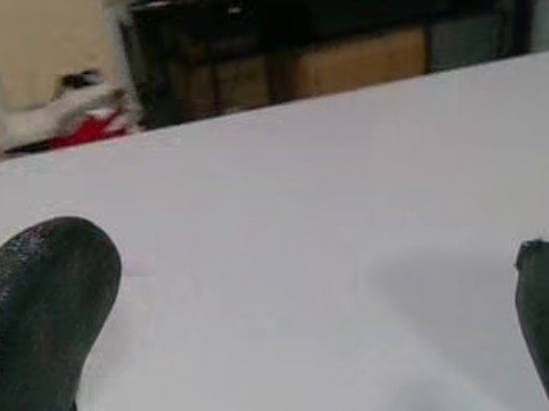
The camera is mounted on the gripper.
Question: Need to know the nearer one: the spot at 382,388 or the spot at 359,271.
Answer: the spot at 382,388

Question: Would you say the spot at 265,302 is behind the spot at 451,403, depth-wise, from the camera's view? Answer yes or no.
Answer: yes

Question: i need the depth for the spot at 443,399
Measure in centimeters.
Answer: roughly 27.8 centimetres

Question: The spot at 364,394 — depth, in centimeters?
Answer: roughly 28.6 centimetres

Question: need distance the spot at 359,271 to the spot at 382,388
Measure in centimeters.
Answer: roughly 9.7 centimetres

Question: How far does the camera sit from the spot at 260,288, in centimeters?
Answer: roughly 37.1 centimetres

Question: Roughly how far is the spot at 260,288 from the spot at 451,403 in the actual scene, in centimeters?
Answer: roughly 13.2 centimetres

